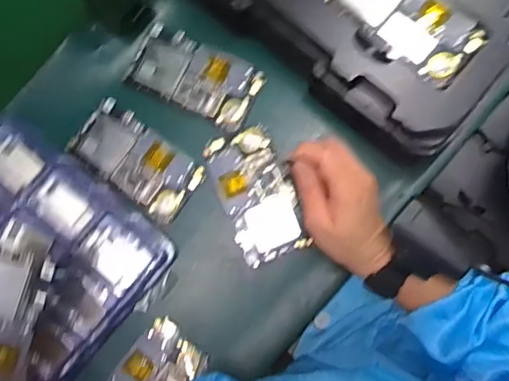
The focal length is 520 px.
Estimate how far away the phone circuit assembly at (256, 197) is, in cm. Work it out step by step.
Endpoints: (234, 134), (281, 255)
Real size ≈ 12.5 cm
Size in pixels = √((281 − 234)² + (255 − 134)²) = 130 px
Depth = focal length × real size ÷ size in pixels = 520 × 12.5 ÷ 130 = 50.0 cm
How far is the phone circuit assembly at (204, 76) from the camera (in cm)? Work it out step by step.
Endpoints: (140, 48), (251, 105)
Real size ≈ 12.3 cm
Size in pixels = √((251 − 140)² + (105 − 48)²) = 125 px
Depth = focal length × real size ÷ size in pixels = 520 × 12.3 ÷ 125 = 51.2 cm
